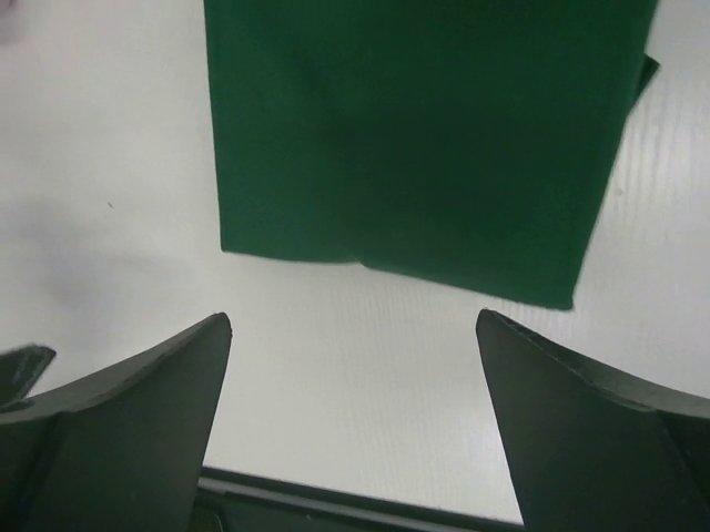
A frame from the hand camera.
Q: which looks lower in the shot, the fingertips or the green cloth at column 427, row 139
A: In the shot, the fingertips appear lower than the green cloth at column 427, row 139.
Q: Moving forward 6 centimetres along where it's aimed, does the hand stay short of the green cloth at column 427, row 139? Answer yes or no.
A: yes
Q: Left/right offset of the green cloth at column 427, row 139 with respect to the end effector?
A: It's 4.0 centimetres to the right.
